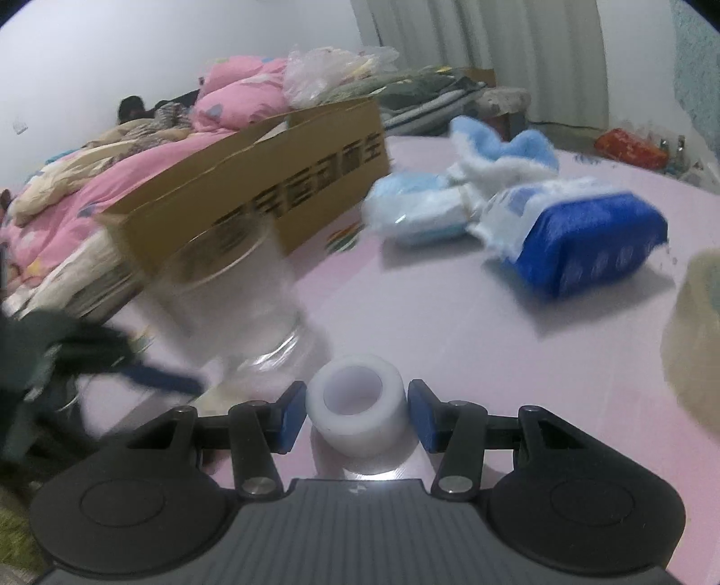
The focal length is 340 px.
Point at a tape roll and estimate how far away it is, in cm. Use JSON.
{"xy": [358, 427], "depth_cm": 11.6}
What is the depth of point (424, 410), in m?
0.100
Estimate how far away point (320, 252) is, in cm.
30.5
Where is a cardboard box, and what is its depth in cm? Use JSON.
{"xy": [308, 173], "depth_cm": 30.0}
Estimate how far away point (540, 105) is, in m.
2.014
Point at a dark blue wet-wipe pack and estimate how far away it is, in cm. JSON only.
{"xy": [573, 236], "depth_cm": 15.5}
